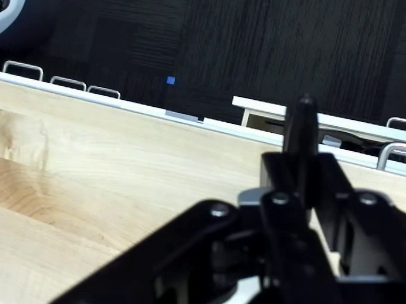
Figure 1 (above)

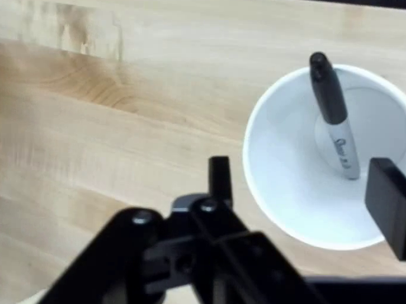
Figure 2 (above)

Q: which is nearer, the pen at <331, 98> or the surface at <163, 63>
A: pen at <331, 98>
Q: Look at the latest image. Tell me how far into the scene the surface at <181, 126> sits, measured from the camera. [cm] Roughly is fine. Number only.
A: 36
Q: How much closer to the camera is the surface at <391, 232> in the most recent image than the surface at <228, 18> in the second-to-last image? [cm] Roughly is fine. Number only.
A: 113
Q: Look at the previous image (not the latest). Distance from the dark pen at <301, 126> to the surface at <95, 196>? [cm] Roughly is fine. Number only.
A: 24
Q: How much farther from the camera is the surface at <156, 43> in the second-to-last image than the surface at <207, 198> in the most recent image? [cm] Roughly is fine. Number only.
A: 123
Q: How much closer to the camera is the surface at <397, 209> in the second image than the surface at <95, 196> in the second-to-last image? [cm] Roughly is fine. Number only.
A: 22
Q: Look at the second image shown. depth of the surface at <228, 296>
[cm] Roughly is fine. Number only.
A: 10
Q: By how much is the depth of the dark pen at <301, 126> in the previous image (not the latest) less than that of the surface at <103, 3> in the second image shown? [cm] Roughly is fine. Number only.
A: 22
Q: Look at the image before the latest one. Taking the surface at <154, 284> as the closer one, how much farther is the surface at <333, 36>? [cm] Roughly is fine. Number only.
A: 107
